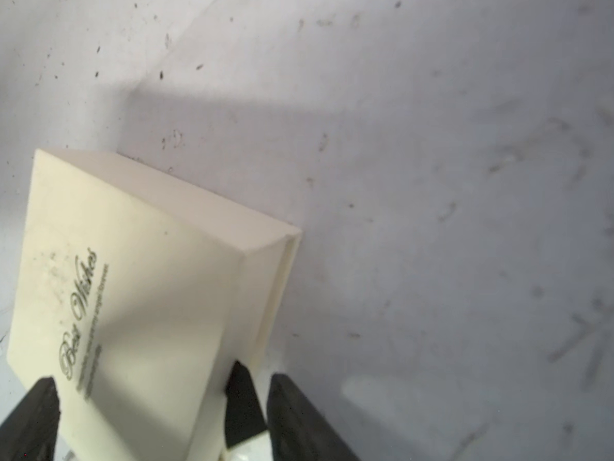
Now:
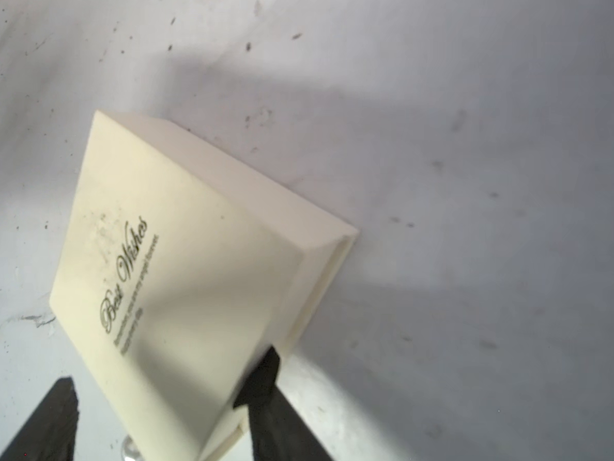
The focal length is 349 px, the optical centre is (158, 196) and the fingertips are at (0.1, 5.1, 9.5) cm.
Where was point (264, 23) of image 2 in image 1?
[173, 54]
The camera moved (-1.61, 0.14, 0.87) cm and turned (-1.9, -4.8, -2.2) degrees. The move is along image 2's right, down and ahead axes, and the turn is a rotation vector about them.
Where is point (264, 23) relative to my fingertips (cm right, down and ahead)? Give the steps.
In image 1: (173, 54)
Lens distortion: small
Without the rotation = (173, 54) rotated by (1.9, 4.8, 2.2) degrees = (209, 40)
Disparity in x = 209 - 264 = -55 px
Pixels from centre = 209 - 158 = 51 px
Depth = (focal length * move right - pixels from centre * move ahead) / disparity = (349 * (-1.61) - 51 * 0.87) / (-55) = (-561.89 - 44.37) / (-55) = -606.26 / (-55) = 11.0 cm
Right of the camera ~ 3.3 cm
Down from the camera ~ -5.1 cm
Offset = (right, down, depth) - fingertips = (3.3, -5.1, 11.0) - (0.1, 5.1, 9.5) = (3.2, -10.2, 1.5) cm
Between the fingers? no
